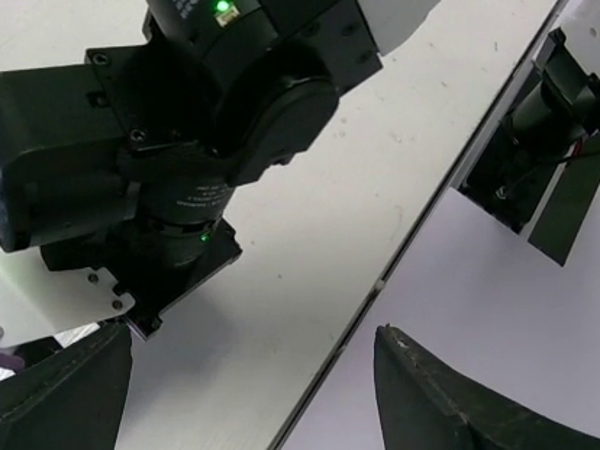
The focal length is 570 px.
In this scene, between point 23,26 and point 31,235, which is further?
point 23,26

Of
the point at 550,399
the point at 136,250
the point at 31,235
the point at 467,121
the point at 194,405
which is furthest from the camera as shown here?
the point at 467,121

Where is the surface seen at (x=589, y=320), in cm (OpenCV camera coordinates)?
(25.7, 8.5, 51.1)

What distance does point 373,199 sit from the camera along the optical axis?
0.513m

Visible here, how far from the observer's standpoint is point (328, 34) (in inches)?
7.77

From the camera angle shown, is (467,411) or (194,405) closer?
(467,411)

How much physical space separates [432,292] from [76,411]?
410mm

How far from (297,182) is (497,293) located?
0.199 metres

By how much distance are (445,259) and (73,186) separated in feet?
1.196

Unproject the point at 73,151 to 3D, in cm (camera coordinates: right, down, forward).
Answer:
(-7.9, -2.5, 19.7)

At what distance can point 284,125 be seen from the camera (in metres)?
0.211

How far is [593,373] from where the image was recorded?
0.488 meters

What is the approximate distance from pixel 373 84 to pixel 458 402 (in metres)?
0.510

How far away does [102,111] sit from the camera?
208mm

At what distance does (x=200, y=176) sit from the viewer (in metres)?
0.240

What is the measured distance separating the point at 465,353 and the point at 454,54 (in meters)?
0.321

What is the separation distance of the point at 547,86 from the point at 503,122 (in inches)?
2.92

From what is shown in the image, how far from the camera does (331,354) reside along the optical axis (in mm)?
440

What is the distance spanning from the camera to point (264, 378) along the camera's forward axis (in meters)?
0.419

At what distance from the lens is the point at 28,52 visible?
0.497 metres

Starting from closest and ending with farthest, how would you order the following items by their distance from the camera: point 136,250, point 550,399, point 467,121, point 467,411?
point 467,411 → point 136,250 → point 550,399 → point 467,121

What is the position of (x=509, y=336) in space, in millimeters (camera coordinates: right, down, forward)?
(177, 94, 484)

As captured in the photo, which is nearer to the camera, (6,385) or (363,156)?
(6,385)
